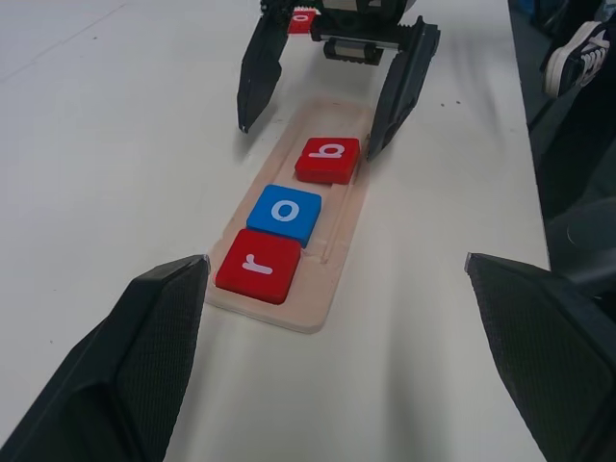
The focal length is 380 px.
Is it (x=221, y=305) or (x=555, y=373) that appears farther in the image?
(x=221, y=305)

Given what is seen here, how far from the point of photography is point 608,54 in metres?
0.731

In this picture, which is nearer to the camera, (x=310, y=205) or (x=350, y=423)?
(x=350, y=423)

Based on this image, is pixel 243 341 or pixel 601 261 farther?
pixel 601 261

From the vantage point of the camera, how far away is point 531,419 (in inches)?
2.95

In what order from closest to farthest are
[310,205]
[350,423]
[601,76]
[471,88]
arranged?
[350,423]
[310,205]
[471,88]
[601,76]

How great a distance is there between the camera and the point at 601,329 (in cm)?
6.3

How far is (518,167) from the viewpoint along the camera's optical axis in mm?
231

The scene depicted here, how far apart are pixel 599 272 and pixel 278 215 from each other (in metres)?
0.273

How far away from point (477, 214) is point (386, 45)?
0.107 meters

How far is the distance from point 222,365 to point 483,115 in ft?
0.785

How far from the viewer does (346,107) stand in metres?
0.263

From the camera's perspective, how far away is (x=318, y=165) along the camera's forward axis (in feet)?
0.694

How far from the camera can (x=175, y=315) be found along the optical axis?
8.1 centimetres

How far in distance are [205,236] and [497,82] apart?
0.256 m

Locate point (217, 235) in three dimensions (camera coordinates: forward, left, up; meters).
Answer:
(0.191, 0.046, -0.002)

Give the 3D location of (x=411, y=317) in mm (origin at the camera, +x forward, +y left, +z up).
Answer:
(165, -45, -37)

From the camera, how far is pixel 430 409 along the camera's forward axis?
141mm

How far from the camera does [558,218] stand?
0.351 metres

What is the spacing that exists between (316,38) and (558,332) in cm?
21.8

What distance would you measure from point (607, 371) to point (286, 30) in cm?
23.7

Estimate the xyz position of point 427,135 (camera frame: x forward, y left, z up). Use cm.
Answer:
(24.9, -7.9, 6.4)

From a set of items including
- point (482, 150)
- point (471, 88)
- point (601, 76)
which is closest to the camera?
point (482, 150)
